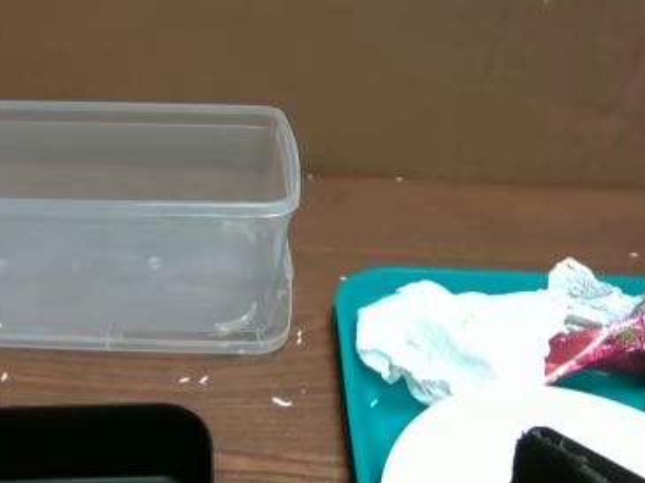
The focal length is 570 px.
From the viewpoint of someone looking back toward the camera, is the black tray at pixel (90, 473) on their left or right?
right
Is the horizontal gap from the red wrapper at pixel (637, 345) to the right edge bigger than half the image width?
no
